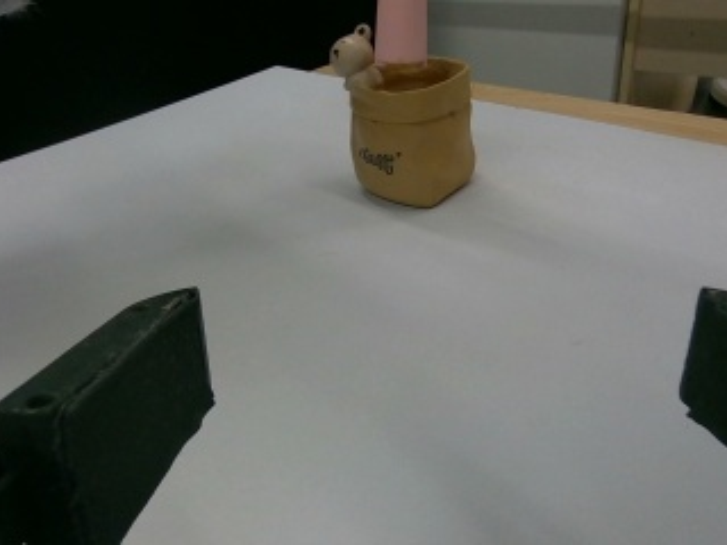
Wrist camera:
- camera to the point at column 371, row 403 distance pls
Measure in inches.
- 8.0 in
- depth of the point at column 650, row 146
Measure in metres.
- 0.339 m
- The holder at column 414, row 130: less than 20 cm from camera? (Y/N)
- N
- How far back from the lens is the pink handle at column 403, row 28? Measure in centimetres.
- 29.4 cm
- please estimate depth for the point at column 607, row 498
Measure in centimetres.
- 15.4 cm
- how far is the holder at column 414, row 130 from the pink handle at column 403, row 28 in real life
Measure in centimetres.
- 6.3 cm
